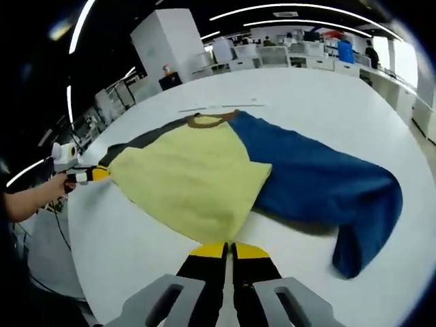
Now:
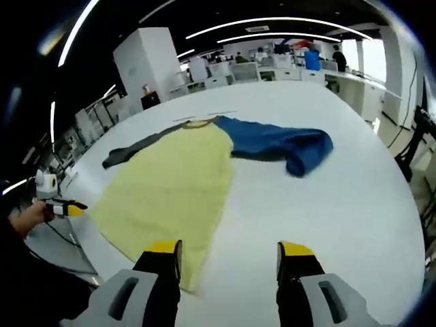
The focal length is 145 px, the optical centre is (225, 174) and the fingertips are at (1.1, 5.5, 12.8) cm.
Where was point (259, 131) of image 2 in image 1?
[297, 153]
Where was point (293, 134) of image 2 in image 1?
[357, 183]
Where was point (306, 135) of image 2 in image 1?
[374, 186]
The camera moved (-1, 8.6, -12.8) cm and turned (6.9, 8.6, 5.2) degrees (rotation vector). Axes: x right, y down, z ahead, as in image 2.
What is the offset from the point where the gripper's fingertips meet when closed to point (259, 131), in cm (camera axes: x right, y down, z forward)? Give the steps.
Same point in image 1: (297, 153)
Lens distortion: small
Corrected for the turn = (297, 153) rotated by (-6.9, -8.6, -5.2) degrees = (270, 166)
Shift in y = 166 − 131 = 35 px
Pixels from centre = 166 − 174 = -8 px
Depth = (focal length × move down − pixels from centre × move ahead) / shift = (145 × 8.6 − (-8) × (-12.8)) / 35 = (1247 − 102.4) / 35 = 1144.6 / 35 = 32.7 cm
Right of the camera ≈ 8.0 cm
Down from the camera ≈ -10.0 cm
From the fingertips = (right, down, depth) − fingertips = (8.0, -10.0, 32.7) − (1.1, 5.5, 12.8) = (6.9, -15.5, 19.9) cm
Between the fingers? no
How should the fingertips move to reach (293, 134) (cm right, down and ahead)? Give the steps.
Same point in image 1: (357, 183)
Lens distortion: significant, but it mostly cancels in the depth
Corrected for the turn = (357, 183) rotated by (-6.9, -8.6, -5.2) degrees = (324, 189)
Shift in y = 189 − 134 = 55 px
Pixels from centre = 189 − 174 = 15 px
Depth = (focal length × move down − pixels from centre × move ahead) / shift = (145 × 8.6 − 15 × (-12.8)) / 55 = (1247 − (-192)) / 55 = 1439 / 55 = 26.2 cm
Right of the camera ≈ 13.6 cm
Down from the camera ≈ -8.0 cm
From the fingertips = (right, down, depth) − fingertips = (13.6, -8.0, 26.2) − (1.1, 5.5, 12.8) = (12.5, -13.5, 13.4) cm
Between the fingers? no
